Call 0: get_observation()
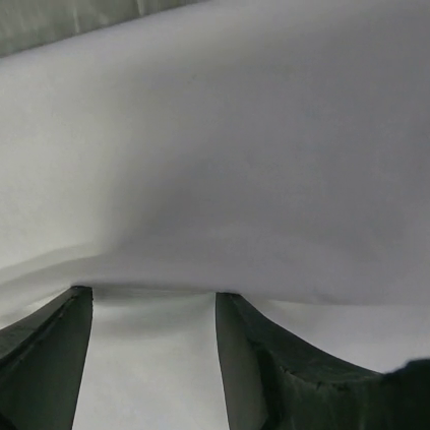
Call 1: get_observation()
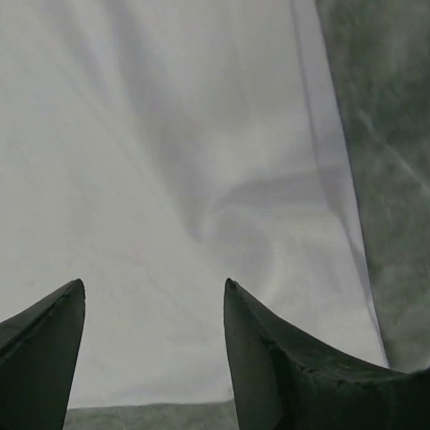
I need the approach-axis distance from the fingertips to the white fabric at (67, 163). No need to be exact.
4 inches

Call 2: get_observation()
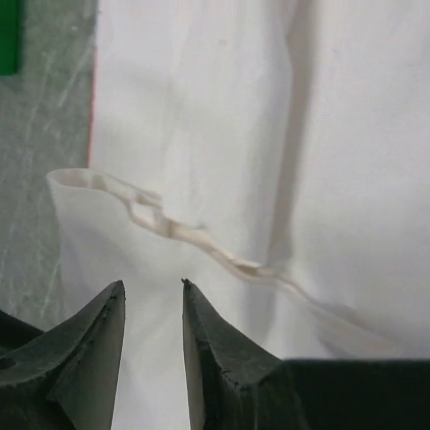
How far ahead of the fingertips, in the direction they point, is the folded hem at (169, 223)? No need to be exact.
3 inches

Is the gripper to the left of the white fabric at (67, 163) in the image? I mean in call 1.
no

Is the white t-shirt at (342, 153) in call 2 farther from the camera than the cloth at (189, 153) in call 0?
yes

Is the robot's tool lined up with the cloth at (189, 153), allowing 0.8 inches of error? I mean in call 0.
no

